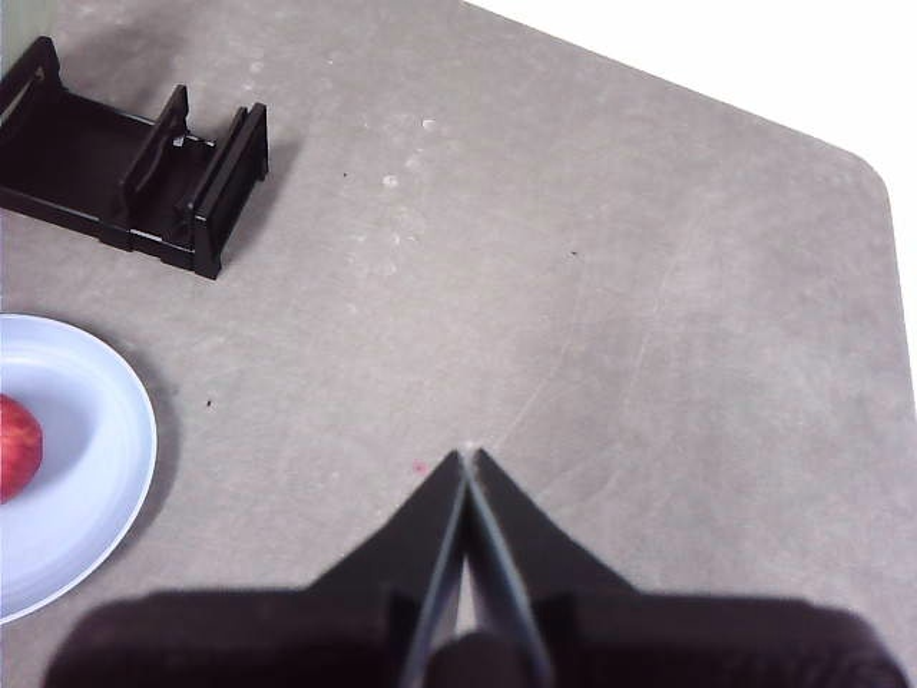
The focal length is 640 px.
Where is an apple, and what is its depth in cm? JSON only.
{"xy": [20, 430], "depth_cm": 37.3}
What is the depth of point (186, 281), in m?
0.50
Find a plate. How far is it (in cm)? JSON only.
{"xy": [78, 508], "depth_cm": 41.5}
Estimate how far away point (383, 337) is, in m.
0.52
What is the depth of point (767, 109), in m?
0.77
